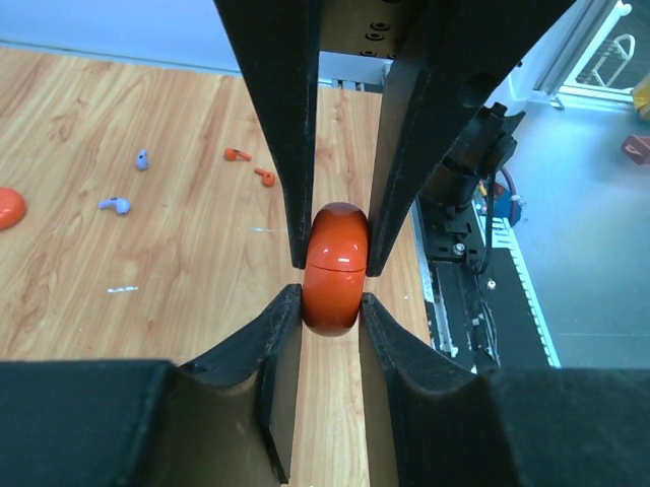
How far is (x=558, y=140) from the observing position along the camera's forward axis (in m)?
0.623

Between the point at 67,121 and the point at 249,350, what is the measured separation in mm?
541

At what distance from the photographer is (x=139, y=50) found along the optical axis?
664 mm

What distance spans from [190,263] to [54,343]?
5.15 inches

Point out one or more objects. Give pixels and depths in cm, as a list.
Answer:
- orange disc [5,208]: 38.1 cm

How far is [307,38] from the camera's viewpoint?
7.9 centimetres

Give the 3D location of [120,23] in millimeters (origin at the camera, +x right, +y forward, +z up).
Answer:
(-339, 629, 359)

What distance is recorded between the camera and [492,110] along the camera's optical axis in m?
0.362

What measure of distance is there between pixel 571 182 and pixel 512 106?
27.6cm

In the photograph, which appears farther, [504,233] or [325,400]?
[504,233]

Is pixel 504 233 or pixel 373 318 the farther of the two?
pixel 504 233

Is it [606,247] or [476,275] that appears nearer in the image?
[476,275]

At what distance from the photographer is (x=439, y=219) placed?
0.469 m

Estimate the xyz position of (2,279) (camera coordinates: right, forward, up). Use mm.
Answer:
(-299, 356, -30)

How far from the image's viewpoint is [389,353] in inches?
3.33

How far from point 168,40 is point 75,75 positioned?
6.78 inches

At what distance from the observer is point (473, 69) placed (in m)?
0.083

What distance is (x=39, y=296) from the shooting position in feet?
1.154
